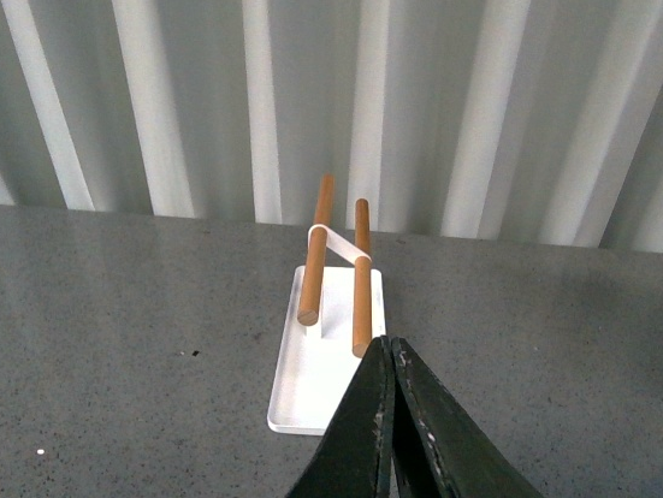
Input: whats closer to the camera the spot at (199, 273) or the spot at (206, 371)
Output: The spot at (206, 371).
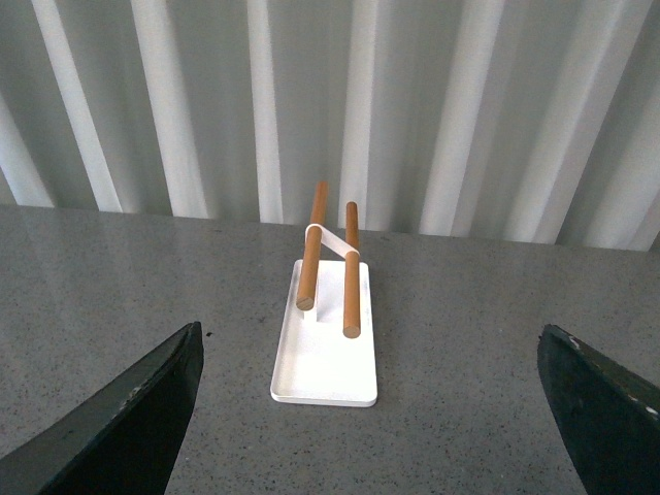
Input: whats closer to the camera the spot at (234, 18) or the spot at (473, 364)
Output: The spot at (473, 364).
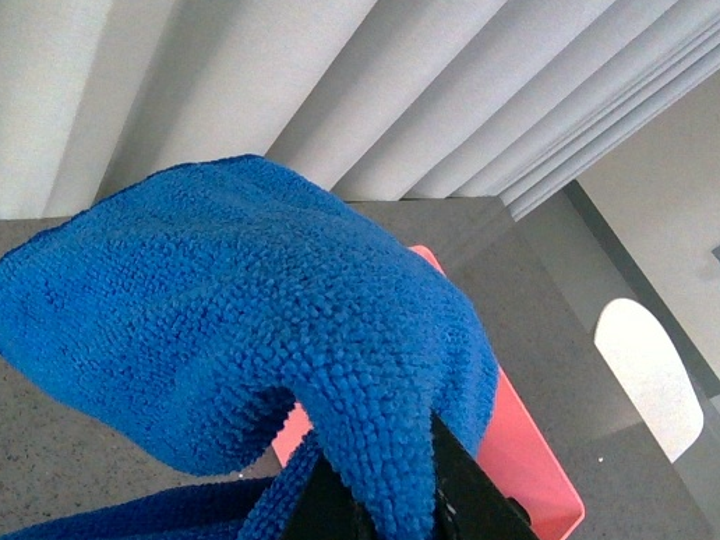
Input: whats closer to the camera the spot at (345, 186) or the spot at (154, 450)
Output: The spot at (154, 450).
